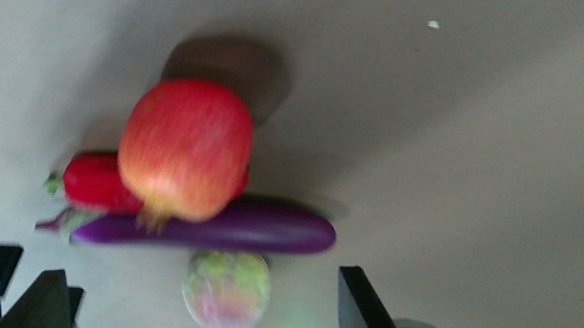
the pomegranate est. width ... 0.070 m.
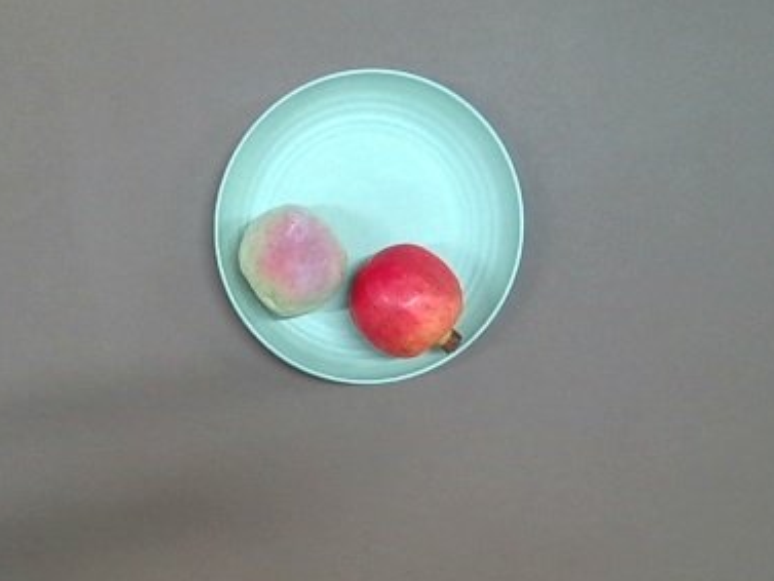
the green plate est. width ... 0.226 m.
